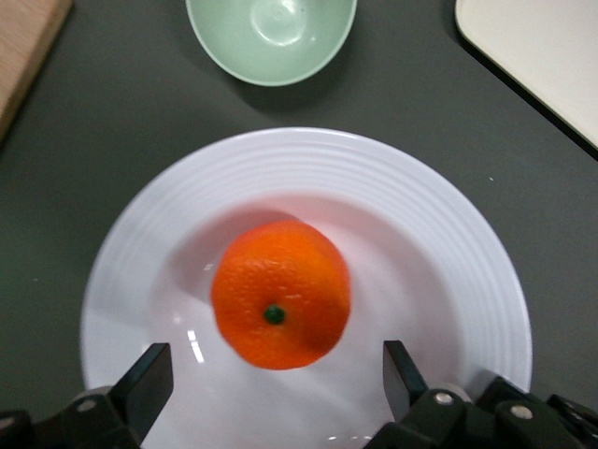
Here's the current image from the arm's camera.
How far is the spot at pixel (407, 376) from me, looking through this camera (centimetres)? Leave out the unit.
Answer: 12.0
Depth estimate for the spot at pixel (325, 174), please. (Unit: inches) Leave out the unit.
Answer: 7.4
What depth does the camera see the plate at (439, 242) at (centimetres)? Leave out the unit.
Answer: 18.5
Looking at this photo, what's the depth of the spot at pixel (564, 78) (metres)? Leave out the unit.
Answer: 0.329
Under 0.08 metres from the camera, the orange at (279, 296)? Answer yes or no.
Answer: No.
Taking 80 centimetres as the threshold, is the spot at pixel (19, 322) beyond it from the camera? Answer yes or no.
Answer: No.
